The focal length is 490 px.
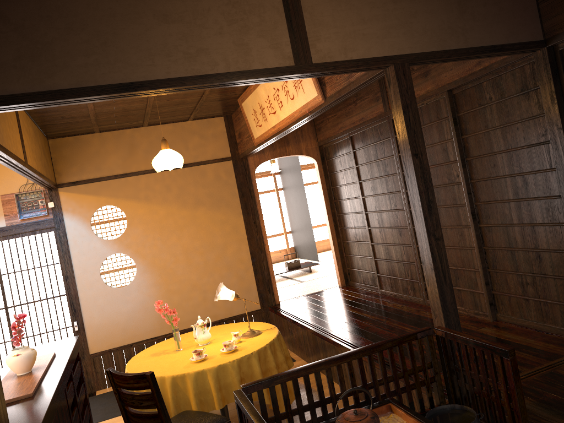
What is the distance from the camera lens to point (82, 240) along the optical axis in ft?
19.1

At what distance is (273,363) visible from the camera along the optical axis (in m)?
3.85

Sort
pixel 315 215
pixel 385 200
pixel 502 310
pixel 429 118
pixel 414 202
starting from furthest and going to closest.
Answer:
pixel 315 215, pixel 385 200, pixel 429 118, pixel 502 310, pixel 414 202

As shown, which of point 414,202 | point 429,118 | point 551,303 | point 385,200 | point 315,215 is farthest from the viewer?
point 315,215

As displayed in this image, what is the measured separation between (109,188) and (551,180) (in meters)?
4.74

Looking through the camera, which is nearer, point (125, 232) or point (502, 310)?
point (502, 310)

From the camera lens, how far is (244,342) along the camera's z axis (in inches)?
160

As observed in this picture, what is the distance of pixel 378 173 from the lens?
18.1 ft

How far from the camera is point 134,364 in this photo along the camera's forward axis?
13.2 ft

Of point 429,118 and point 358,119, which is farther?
point 358,119

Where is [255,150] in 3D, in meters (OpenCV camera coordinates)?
(-0.32, -0.56, 5.80)

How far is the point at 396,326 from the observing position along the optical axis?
4.54 meters

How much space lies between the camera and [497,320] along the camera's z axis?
415cm

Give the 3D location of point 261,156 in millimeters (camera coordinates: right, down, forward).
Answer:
(-272, -550, 6597)

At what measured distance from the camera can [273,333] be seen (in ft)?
13.7

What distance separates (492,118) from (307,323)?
284 cm

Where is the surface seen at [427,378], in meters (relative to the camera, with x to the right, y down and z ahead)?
(0.80, 1.00, 2.70)

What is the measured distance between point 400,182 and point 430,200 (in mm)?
2305

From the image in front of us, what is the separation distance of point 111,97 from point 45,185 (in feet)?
11.5

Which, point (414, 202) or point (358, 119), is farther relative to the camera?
point (358, 119)

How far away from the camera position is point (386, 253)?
5.66 m

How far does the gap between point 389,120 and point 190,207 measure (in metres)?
2.73

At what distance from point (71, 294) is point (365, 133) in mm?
3924
